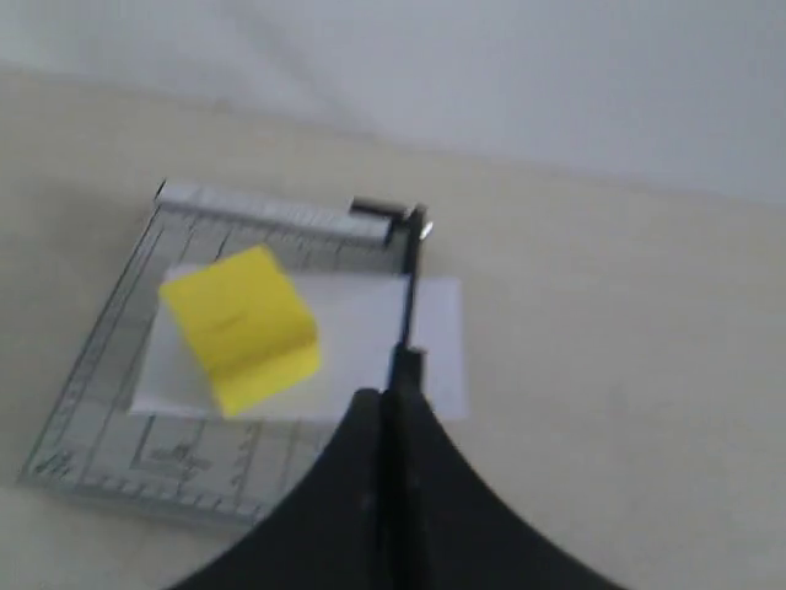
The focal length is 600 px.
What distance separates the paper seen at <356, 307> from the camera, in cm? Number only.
38.7
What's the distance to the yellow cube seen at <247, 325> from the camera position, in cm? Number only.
30.8
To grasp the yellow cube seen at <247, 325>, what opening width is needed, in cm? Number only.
5.9
